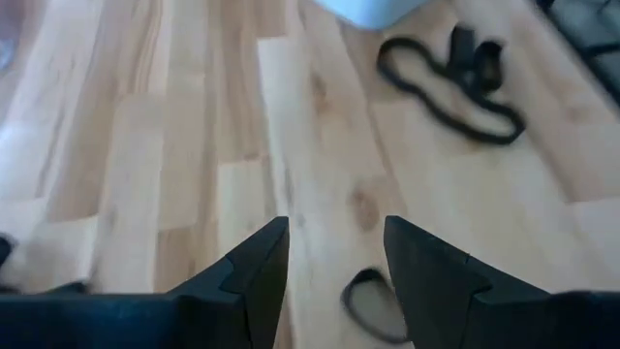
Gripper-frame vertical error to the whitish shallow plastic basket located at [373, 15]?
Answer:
Up: 4.0 inches
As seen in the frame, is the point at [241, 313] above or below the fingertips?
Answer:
Below
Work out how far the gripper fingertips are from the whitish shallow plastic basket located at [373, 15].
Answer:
Around 11.1 inches
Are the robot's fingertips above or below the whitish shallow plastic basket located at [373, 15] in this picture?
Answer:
Below
